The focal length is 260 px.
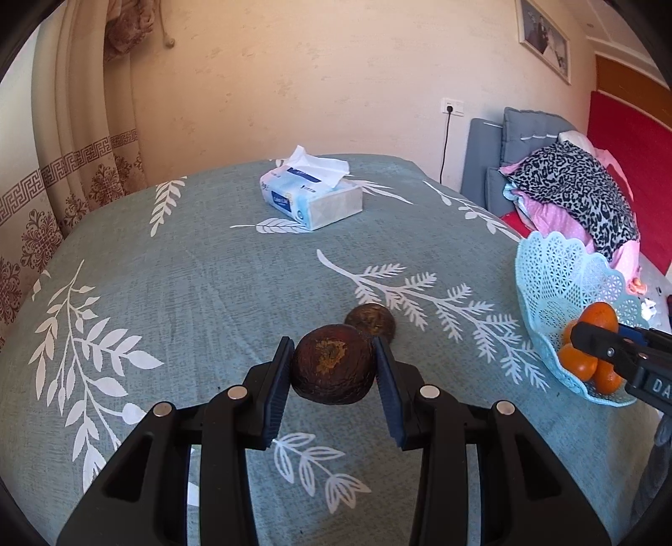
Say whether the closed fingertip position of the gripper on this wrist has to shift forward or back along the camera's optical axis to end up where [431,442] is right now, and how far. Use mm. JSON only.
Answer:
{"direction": "back", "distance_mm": 76}

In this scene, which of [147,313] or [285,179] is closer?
[147,313]

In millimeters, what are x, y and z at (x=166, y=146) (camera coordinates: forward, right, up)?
(788, -676, 529)

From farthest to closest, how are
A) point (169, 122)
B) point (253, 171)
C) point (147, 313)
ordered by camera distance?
point (169, 122) → point (253, 171) → point (147, 313)

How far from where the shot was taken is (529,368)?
6.64 inches

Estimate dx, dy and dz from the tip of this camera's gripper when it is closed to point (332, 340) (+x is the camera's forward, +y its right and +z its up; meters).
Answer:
(-0.018, 0.000, 0.007)

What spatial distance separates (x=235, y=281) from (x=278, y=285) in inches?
1.76

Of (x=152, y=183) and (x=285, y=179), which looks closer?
(x=285, y=179)

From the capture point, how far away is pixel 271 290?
0.24 m

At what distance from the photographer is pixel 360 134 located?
1066 mm

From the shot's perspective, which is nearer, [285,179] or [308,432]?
[308,432]

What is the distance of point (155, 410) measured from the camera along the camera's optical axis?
6.0cm

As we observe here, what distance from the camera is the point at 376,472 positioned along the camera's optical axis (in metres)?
0.12

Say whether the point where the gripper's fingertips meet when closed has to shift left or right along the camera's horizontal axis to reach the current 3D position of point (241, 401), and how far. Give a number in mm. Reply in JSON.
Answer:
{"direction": "left", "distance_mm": 28}

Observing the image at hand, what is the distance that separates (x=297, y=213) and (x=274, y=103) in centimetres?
84.9

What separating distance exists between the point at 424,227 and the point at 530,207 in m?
1.21

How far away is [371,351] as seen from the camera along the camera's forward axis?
4.40 inches

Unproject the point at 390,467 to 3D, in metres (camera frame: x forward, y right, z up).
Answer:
(0.125, 0.035, -0.116)

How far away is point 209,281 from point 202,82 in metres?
0.96

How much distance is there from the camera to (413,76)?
0.94m

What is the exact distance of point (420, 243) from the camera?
1.000ft

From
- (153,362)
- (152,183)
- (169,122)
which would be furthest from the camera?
(152,183)

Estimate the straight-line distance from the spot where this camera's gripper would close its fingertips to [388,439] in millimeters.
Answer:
79

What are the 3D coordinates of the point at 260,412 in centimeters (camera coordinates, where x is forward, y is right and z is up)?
(6.9, -2.2, -4.1)

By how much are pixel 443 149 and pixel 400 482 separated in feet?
5.04

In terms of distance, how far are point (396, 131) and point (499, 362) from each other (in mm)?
1237

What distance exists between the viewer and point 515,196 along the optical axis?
1.12 m
